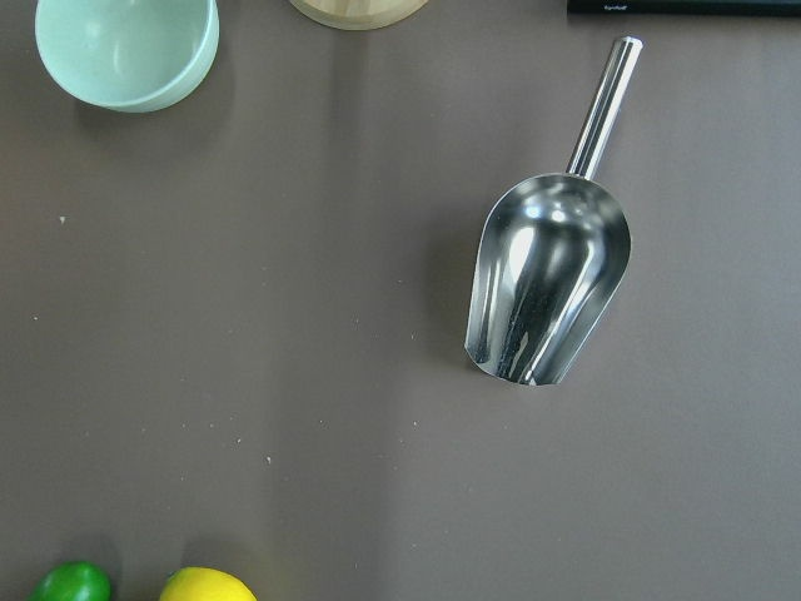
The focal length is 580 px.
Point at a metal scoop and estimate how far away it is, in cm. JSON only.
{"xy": [547, 291], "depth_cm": 40.4}
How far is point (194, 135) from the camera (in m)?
0.462
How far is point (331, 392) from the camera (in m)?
0.437
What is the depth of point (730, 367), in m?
0.410
